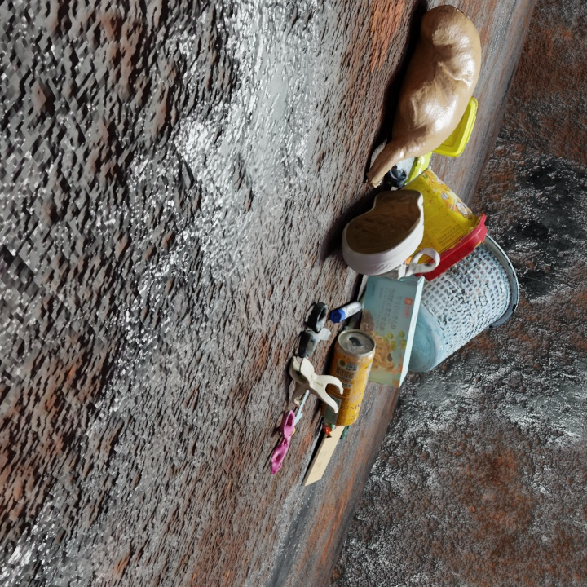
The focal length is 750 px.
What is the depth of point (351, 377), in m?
1.054
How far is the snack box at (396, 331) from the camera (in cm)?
110.2
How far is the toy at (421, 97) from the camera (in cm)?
87.9
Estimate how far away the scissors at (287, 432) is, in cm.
91.5
